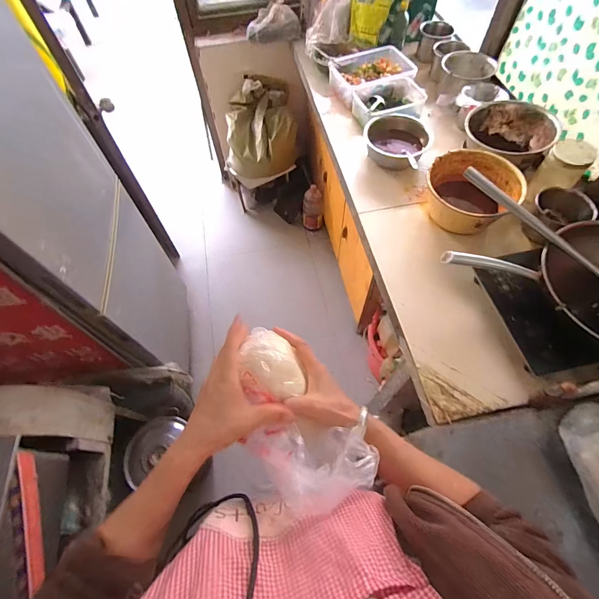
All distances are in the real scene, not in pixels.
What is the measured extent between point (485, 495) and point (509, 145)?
3.766ft

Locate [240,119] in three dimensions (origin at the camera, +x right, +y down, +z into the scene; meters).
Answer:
(-0.309, -0.946, 1.739)

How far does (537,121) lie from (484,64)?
330 mm

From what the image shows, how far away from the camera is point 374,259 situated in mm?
926

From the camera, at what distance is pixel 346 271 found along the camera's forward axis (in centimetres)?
162.6

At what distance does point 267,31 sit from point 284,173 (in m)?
0.645

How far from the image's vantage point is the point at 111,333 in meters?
1.017

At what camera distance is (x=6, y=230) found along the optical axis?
2.076ft

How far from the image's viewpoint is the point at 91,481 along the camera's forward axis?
1085mm

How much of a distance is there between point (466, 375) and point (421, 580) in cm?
58.7

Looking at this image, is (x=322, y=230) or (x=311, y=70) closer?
(x=311, y=70)

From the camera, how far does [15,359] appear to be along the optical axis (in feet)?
3.264

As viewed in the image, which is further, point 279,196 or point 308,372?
point 279,196

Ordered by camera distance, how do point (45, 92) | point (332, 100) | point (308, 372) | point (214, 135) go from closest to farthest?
point (308, 372) < point (45, 92) < point (332, 100) < point (214, 135)

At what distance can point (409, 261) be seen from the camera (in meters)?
0.904

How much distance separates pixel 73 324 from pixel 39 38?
934mm

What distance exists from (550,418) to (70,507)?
135.0 cm

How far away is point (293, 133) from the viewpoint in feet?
5.638

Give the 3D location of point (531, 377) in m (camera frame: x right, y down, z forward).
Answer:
(0.502, 0.169, 0.715)

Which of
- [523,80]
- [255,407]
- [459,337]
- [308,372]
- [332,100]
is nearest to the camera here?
[255,407]

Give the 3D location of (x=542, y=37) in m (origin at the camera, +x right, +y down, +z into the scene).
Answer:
(0.751, -0.809, 1.021)

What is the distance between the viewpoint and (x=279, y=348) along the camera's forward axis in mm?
460

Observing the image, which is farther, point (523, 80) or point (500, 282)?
point (523, 80)
